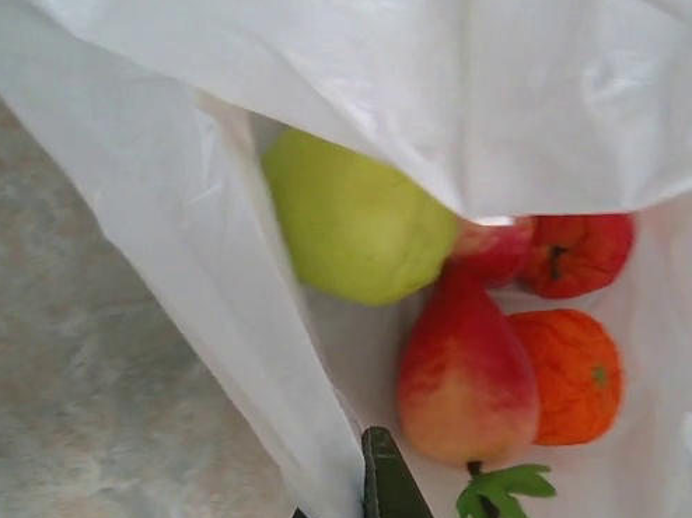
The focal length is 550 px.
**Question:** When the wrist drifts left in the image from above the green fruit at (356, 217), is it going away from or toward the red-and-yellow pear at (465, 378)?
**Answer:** away from

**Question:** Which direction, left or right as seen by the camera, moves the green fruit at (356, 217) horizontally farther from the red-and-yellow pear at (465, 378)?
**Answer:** left

